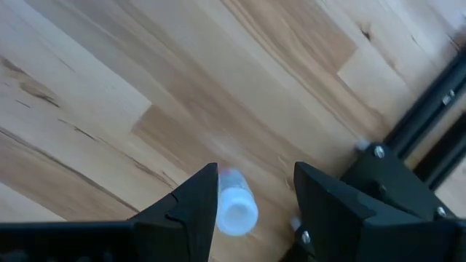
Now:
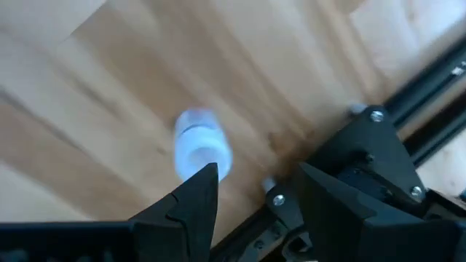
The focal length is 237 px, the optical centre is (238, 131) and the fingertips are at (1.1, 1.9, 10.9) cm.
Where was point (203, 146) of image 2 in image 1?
[235, 203]
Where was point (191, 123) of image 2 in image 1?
[224, 184]
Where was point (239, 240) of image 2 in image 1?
out of view
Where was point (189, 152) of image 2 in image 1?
[226, 208]
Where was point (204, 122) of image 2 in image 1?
[233, 181]
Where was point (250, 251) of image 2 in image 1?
out of view
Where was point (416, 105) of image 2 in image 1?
[416, 134]
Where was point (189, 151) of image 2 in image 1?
[226, 207]
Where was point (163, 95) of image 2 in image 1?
[199, 163]
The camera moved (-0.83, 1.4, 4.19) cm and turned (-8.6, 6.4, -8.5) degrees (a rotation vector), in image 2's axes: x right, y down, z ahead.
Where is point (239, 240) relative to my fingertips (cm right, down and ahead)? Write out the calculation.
Same point in image 1: out of view, so can't triangulate
Estimated depth ~ 22.2 cm
Right of the camera = (x - centre x) * depth / focal length = (239 - 238) * 22.2 / 237 = 0.1 cm
Down from the camera = (y - centre y) * depth / focal length = (240 - 131) * 22.2 / 237 = 10.2 cm
Offset = (right, down, depth) - fingertips = (0.1, 10.2, 22.2) - (1.1, 1.9, 10.9) = (-1.0, 8.3, 11.3) cm
Between the fingers? no
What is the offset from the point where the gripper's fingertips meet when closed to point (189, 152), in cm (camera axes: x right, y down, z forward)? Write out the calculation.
Same point in image 1: (226, 208)
Lens distortion: small, but the shift is too small to rely on once the turn is undone
Estimated depth ~ 13.1 cm
Right of the camera = (x - centre x) * depth / focal length = (189 - 238) * 13.1 / 237 = -2.7 cm
Down from the camera = (y - centre y) * depth / focal length = (152 - 131) * 13.1 / 237 = 1.2 cm
Offset = (right, down, depth) - fingertips = (-2.7, 1.2, 13.1) - (1.1, 1.9, 10.9) = (-3.8, -0.7, 2.2) cm
Between the fingers? no
